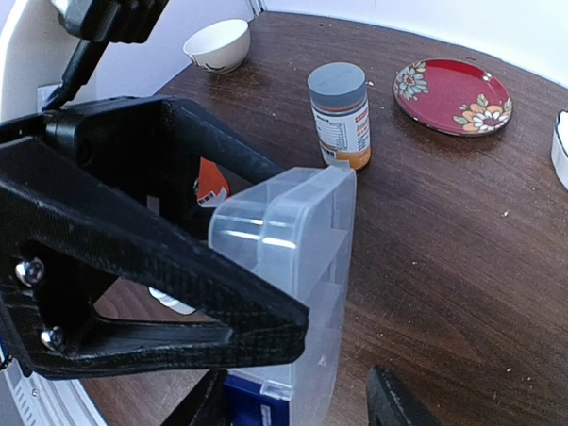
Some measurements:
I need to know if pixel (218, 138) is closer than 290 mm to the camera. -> Yes
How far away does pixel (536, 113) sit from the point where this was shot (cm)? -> 31.7 cm
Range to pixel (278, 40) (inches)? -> 21.1 in
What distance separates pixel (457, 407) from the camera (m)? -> 0.194 m
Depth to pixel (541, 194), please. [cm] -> 26.3 cm
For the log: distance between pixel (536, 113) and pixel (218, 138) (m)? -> 0.421 m
